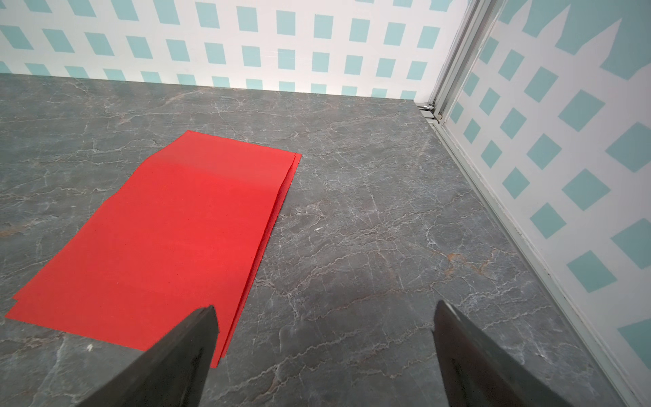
**Question:** Question for the scene: gripper goes 70mm ahead in its facing direction — is the red sheet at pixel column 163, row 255 still beyond it? Answer yes or no.
**Answer:** yes

**Question:** How far left or right of the fingertips is the red sheet in mm?
**Answer:** left: 134mm

